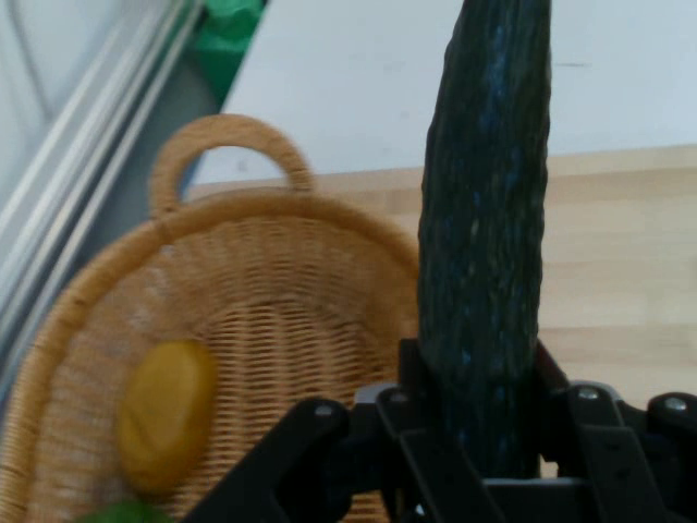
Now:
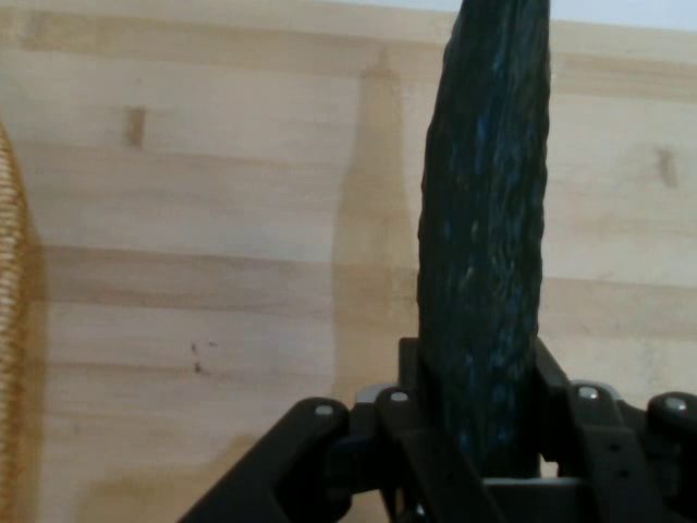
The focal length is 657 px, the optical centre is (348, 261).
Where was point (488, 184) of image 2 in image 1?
moved
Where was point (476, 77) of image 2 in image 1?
moved
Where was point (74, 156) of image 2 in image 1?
hidden
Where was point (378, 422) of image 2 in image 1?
on the gripper
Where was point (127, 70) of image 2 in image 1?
hidden
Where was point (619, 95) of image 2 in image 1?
out of view
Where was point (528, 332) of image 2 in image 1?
on the gripper
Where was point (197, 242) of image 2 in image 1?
hidden
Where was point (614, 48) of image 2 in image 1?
out of view
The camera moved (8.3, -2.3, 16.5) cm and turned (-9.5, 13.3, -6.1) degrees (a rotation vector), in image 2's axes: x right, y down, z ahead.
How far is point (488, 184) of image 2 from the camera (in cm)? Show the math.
Same point in image 1: it moved, so can't triangulate
Depth ≈ 14.9 cm
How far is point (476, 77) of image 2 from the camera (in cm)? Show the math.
Same point in image 1: it moved, so can't triangulate
Depth ≈ 14.9 cm
